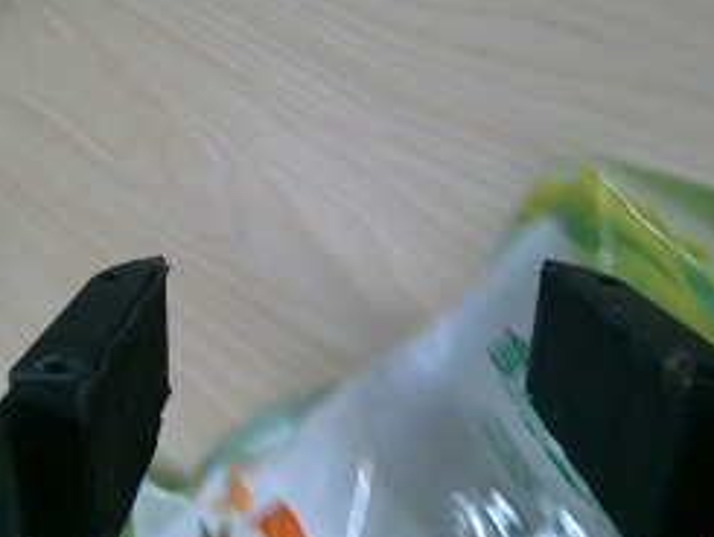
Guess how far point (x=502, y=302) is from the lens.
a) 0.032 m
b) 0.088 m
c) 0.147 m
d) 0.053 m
c

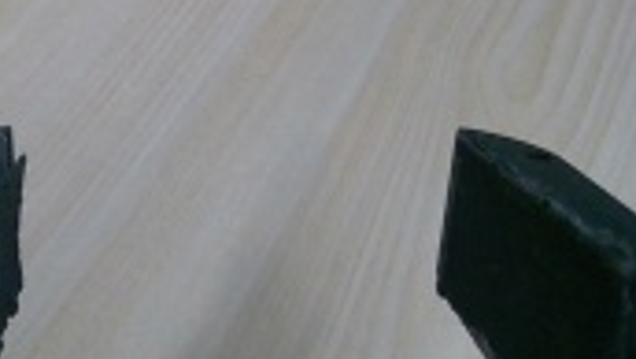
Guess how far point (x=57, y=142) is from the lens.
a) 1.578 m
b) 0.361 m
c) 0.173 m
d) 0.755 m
c

